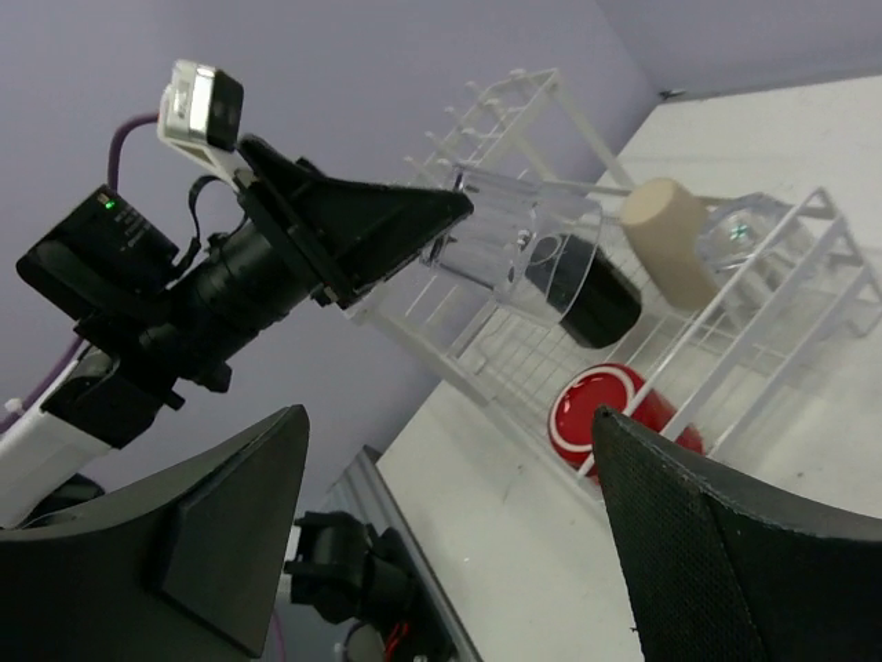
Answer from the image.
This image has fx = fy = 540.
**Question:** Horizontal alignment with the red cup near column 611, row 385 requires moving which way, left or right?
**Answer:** Right

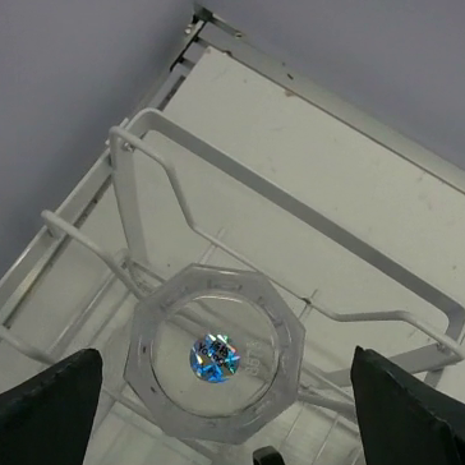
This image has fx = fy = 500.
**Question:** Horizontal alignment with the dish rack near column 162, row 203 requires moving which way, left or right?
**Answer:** Left

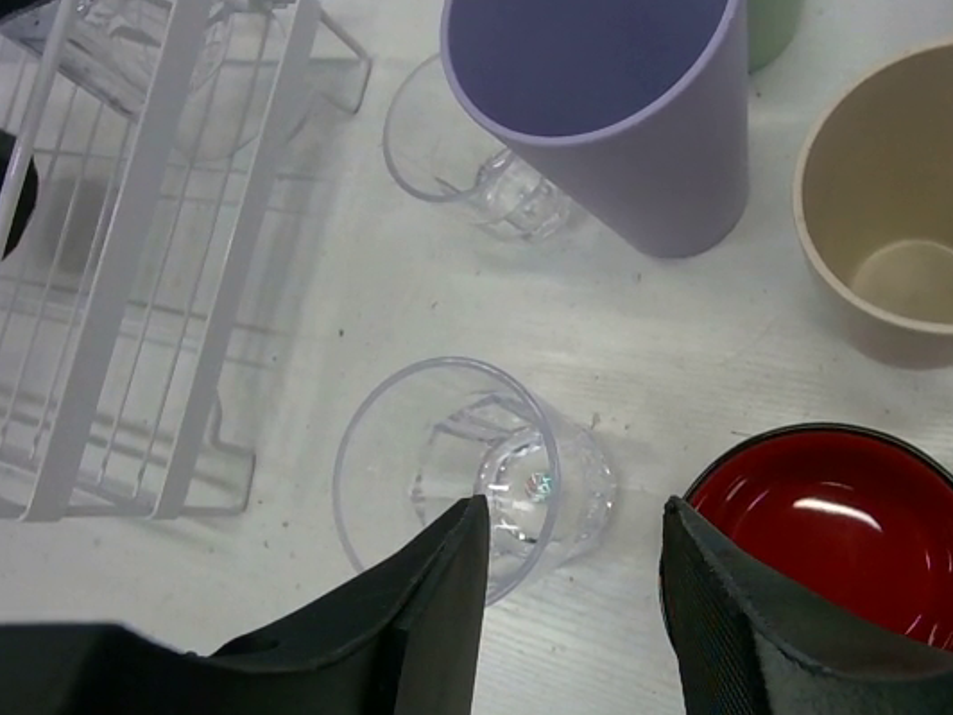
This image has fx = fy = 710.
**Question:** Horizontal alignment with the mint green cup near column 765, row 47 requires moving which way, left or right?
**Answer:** Right

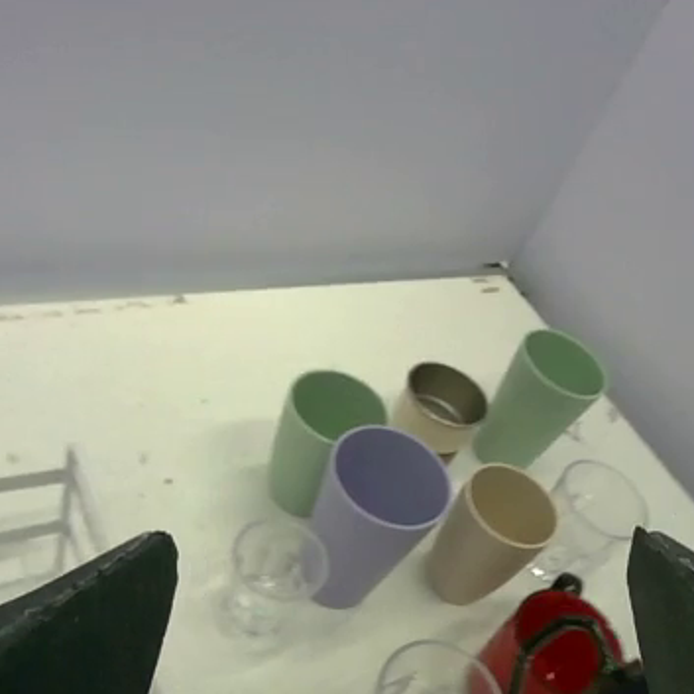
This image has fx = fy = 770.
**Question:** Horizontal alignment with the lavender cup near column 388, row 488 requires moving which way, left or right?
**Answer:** Left

